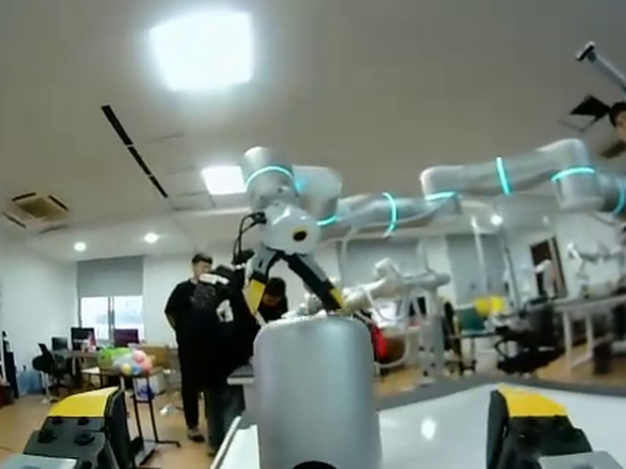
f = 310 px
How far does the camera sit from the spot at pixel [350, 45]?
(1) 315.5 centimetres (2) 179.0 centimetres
(2) 179.0 centimetres
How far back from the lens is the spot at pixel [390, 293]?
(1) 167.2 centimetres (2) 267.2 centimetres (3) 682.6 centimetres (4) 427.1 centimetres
(1) 167.2 centimetres
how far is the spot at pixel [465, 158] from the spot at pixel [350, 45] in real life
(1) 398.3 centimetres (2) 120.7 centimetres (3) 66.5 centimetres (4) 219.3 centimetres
(4) 219.3 centimetres
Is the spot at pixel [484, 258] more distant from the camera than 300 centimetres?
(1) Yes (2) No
(1) Yes
